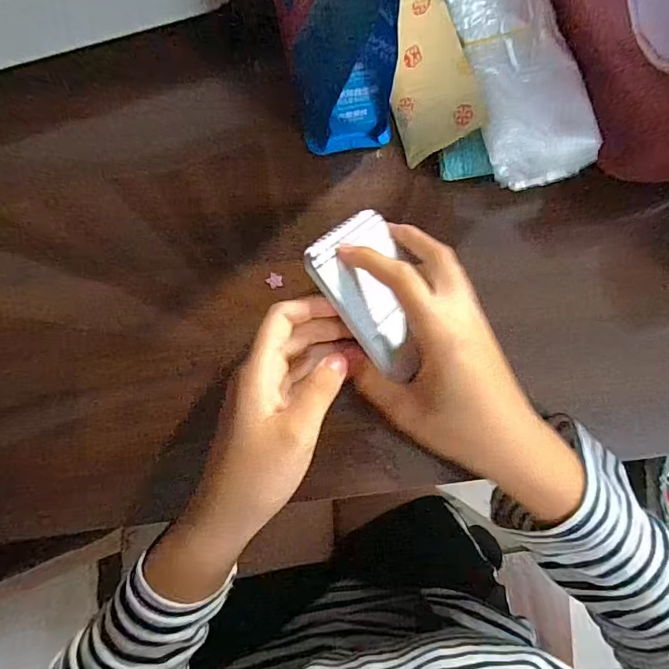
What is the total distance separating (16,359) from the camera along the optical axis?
1.901 ft

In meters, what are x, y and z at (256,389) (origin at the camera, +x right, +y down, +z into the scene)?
(-0.039, 0.030, 0.254)

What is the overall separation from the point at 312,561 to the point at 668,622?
0.309 metres

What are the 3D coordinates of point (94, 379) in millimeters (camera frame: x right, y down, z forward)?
(-304, 59, 633)

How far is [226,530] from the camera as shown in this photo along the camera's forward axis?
0.242m

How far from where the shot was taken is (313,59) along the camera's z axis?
319 mm

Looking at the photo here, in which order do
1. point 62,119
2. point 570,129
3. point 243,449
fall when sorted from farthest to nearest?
point 62,119
point 570,129
point 243,449

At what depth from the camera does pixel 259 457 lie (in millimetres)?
242

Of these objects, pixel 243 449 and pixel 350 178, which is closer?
pixel 243 449

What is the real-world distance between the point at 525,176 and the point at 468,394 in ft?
0.555

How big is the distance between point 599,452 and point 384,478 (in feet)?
0.797

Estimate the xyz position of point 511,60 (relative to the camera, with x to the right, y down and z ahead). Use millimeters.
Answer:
(122, -186, 326)

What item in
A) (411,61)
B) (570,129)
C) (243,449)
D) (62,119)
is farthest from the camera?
(62,119)

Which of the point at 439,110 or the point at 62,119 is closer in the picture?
the point at 439,110

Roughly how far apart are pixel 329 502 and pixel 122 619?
0.835ft

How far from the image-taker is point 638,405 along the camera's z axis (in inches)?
24.04

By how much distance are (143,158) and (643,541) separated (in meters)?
0.477

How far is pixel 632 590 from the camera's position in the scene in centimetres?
27.5

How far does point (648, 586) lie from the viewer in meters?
0.274

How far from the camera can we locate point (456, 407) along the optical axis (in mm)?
260

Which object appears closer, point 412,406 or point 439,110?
point 412,406

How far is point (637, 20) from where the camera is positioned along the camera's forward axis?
27.0 centimetres

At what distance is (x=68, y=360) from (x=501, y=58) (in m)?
0.574
